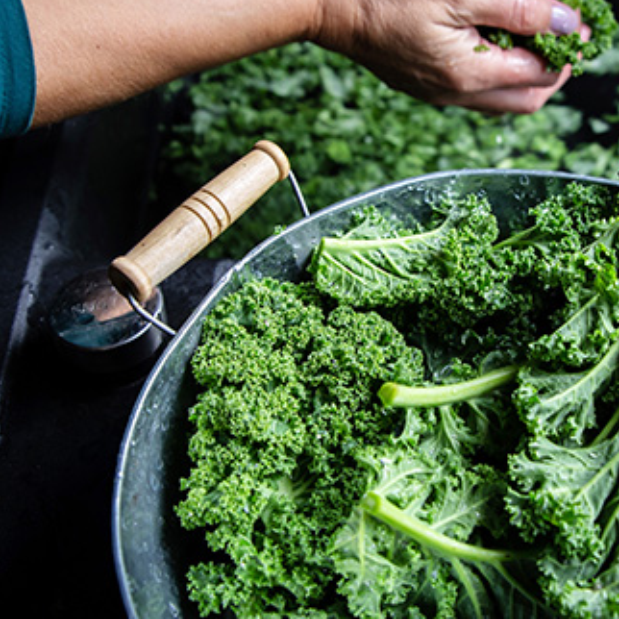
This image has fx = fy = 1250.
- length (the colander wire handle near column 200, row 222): 9.8 cm.
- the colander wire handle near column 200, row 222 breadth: 2.2 cm.
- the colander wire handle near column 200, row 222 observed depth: 57.4 cm.
